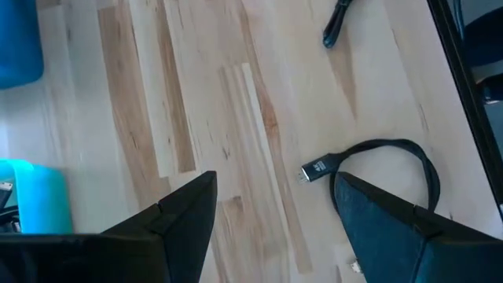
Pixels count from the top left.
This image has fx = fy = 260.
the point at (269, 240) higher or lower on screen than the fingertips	lower
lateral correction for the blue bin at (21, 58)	left
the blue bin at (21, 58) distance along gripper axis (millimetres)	205
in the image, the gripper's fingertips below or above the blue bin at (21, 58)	below
